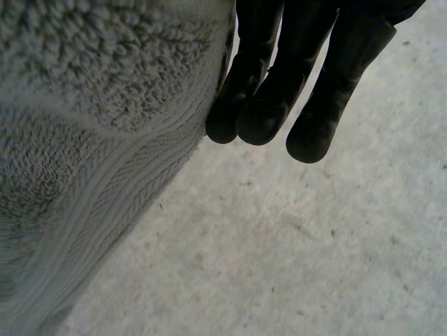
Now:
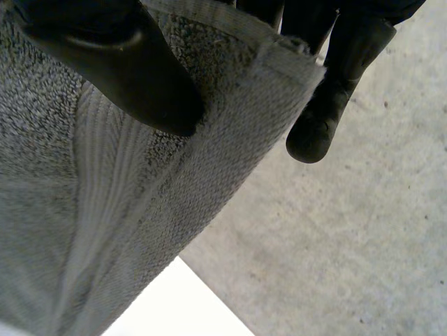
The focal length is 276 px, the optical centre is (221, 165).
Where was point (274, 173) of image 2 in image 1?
[207, 324]
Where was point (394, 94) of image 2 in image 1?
[340, 221]
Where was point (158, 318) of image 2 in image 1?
out of view
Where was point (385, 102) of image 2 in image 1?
[332, 230]
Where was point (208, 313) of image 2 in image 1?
out of view
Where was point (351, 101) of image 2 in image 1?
[295, 228]
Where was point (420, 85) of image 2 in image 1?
[363, 212]
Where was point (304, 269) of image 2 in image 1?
out of view
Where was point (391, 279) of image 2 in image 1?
out of view
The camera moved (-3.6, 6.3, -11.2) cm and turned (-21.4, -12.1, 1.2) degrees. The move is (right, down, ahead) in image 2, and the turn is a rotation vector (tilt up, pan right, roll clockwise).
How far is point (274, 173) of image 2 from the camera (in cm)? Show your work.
Match in image 1: (207, 324)
Lens distortion: small
Without the rotation = (207, 324) rotated by (21.4, 12.1, -1.2) degrees = (266, 207)
Parallax in y = 207 - 173 = 34 px
Pixels from centre = 207 - 165 = 42 px
Depth = (focal length * move down - pixels from centre * move ahead) / parallax = (276 * 6.3 - 42 * (-11.2)) / 34 = (1738.8 - (-470.4)) / 34 = 2209.2 / 34 = 65.0 cm
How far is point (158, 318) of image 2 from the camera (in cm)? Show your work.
Match in image 1: out of view, so can't triangulate
Depth by eye ~ 52.7 cm
